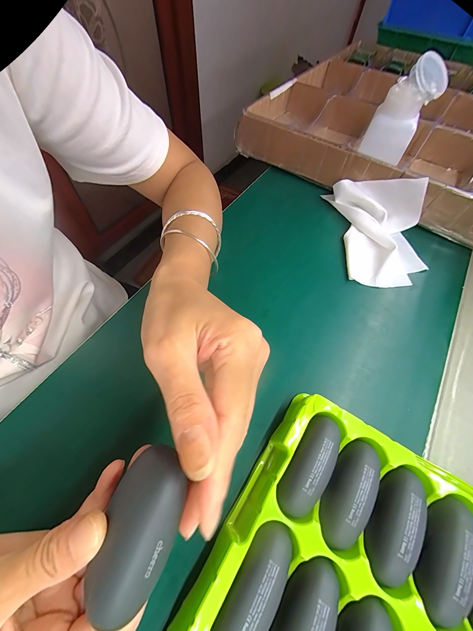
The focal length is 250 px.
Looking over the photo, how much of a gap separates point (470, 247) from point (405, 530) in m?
0.32

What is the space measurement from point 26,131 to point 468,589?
15.78 inches

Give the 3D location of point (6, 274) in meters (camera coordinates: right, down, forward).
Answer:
(-0.190, -0.034, 0.207)

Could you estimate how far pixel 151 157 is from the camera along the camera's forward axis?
24.9cm

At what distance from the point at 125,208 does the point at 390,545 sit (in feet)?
4.42

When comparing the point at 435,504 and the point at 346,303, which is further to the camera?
the point at 346,303

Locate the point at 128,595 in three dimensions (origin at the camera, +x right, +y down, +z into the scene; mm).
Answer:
(-44, 113, 101)

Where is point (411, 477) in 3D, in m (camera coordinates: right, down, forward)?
(0.119, 0.110, 0.170)

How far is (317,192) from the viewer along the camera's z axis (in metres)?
0.37

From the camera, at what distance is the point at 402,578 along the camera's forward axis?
0.469 ft

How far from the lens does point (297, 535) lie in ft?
0.50

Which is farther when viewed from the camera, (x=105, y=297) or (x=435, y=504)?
(x=105, y=297)

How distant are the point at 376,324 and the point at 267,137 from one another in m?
0.31

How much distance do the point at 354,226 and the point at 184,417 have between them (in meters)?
0.31

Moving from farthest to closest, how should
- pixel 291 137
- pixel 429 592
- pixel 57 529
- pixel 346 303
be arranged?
1. pixel 291 137
2. pixel 346 303
3. pixel 429 592
4. pixel 57 529

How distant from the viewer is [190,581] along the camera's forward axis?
0.528ft

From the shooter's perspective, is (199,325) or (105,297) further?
(105,297)

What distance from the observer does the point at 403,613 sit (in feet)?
0.45

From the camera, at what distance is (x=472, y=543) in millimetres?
148

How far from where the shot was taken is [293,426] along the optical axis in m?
0.18

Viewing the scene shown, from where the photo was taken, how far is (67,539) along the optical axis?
0.371ft

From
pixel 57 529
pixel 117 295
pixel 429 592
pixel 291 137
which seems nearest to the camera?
pixel 57 529
